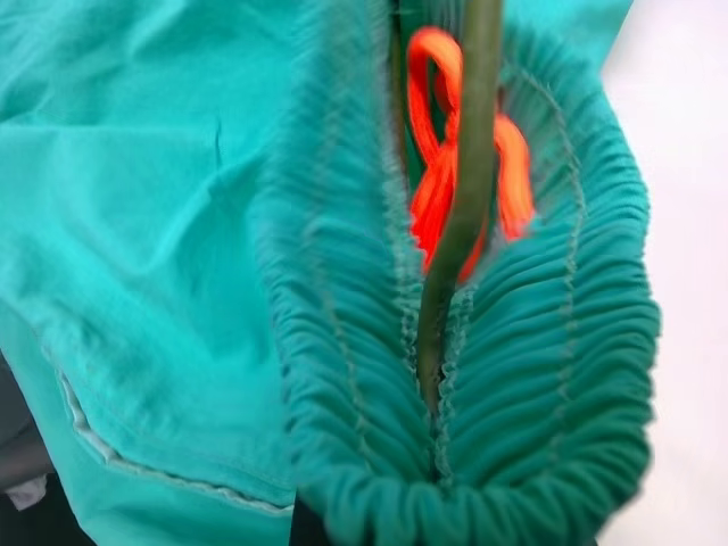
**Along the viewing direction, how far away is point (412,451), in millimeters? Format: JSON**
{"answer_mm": 66}

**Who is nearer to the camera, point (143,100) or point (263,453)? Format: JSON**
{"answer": "point (263,453)"}

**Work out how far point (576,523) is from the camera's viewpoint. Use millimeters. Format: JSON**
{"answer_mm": 56}

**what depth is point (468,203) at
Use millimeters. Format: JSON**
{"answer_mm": 82}

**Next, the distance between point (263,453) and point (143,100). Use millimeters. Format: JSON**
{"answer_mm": 115}

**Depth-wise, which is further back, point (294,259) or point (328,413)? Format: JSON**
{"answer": "point (294,259)"}

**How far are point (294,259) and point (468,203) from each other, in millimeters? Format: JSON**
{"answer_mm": 34}

